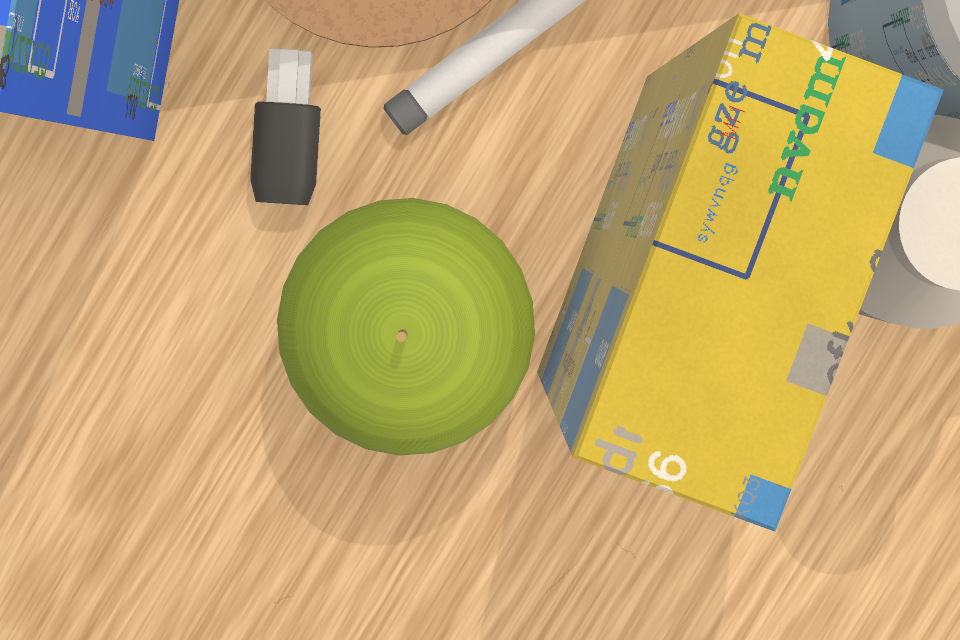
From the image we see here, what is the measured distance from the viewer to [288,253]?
0.565 m

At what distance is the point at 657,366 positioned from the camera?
37.6cm

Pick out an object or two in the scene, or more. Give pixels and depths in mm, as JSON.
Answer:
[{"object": "box", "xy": [731, 264], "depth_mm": 375}]

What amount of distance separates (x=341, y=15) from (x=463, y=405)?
0.399 feet

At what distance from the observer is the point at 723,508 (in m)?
0.378

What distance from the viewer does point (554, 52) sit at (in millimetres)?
562

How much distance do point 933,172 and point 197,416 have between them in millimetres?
228

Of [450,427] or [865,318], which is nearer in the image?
[450,427]

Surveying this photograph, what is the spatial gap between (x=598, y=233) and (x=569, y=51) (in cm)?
6.5

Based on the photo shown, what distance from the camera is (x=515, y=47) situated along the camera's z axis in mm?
554

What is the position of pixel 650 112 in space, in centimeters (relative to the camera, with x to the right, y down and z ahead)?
(4.3, -5.2, 50.0)

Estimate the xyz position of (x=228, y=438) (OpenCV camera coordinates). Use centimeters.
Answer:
(-7.2, 3.4, 56.8)

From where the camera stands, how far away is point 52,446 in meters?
0.568

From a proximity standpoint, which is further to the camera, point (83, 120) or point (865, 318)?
point (865, 318)

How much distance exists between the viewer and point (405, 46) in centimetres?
56.2

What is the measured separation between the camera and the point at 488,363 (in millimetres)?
511
